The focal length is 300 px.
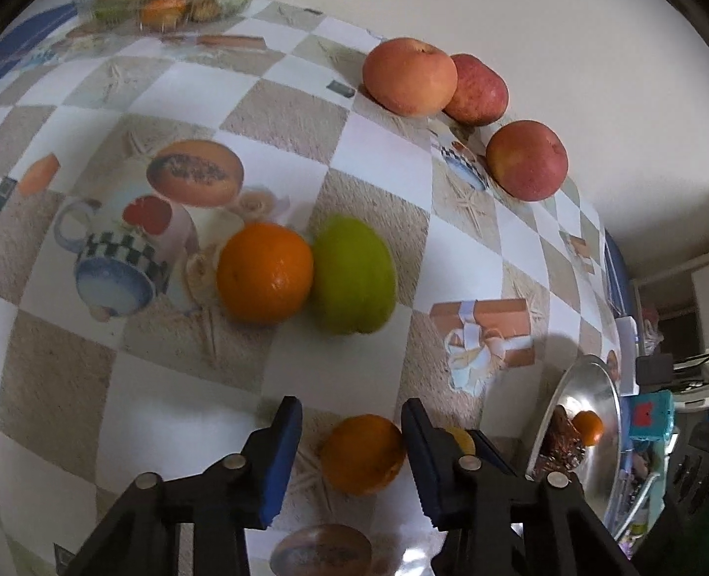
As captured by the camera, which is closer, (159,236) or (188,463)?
(188,463)

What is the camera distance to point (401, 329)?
0.15 m

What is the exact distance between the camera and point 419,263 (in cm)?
16.9

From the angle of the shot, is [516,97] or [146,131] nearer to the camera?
[146,131]

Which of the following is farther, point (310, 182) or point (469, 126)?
point (469, 126)

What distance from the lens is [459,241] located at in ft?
0.61

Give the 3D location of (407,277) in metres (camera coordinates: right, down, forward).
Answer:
(0.029, -0.006, 0.164)

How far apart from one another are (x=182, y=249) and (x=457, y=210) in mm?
168

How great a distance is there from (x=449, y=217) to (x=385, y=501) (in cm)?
17.2

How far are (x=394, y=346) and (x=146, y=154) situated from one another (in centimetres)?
16.7

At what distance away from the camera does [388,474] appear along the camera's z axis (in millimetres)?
104

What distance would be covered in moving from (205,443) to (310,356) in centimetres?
6.0

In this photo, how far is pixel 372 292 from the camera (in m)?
0.12

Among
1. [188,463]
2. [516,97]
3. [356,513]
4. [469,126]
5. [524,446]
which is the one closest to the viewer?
[188,463]

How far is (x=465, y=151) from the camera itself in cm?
23.9

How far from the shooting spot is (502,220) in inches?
8.65

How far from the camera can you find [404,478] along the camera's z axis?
0.432ft

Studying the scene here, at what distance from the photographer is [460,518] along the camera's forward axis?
0.06m

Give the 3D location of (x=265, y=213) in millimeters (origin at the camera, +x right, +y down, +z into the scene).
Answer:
(-43, -37, 140)

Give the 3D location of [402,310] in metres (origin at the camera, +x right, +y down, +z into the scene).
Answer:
(0.025, 0.012, 0.158)

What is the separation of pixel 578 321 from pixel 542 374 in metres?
0.09

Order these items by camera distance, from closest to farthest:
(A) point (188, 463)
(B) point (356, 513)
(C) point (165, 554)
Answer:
(C) point (165, 554) → (A) point (188, 463) → (B) point (356, 513)

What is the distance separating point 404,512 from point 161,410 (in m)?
0.13
